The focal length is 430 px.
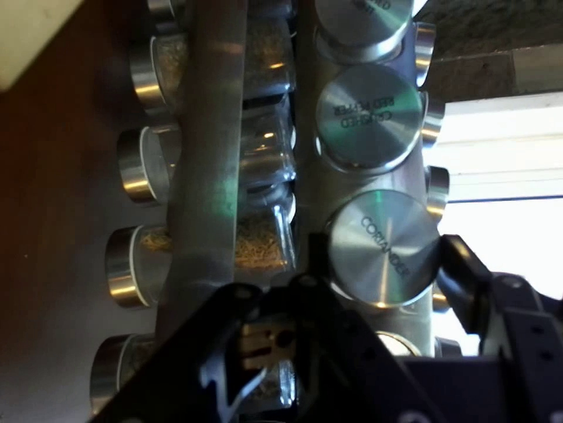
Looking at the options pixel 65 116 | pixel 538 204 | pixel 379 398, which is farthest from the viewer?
pixel 538 204

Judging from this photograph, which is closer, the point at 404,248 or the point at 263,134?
the point at 404,248

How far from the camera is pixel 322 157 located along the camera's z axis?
0.181m

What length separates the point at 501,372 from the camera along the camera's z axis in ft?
0.293

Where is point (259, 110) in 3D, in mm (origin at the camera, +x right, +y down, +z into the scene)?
(-10, -46, 197)

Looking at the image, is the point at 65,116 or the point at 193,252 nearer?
the point at 193,252

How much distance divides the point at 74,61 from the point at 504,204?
415 mm

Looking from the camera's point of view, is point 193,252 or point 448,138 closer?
point 193,252

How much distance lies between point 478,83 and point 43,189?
1.266 ft

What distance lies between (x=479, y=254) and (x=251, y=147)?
0.367 metres

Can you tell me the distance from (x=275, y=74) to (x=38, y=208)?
0.155 metres

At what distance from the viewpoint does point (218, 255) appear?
6.70 inches

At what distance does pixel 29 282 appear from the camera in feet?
0.787

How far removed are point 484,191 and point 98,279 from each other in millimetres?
368

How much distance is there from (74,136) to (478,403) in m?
0.268

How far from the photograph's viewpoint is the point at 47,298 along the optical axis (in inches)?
9.87

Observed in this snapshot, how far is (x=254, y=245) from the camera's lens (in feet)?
0.634

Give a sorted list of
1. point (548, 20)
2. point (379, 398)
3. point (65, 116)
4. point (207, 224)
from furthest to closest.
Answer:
point (548, 20) → point (65, 116) → point (207, 224) → point (379, 398)

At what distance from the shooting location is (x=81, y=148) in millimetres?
280

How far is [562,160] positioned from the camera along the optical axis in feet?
1.345

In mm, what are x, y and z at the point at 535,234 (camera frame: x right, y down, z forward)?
(270, 24, 445)

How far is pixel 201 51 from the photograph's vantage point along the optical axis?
0.185 metres

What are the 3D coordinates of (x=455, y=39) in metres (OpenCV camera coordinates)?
(0.166, -0.164, 0.403)
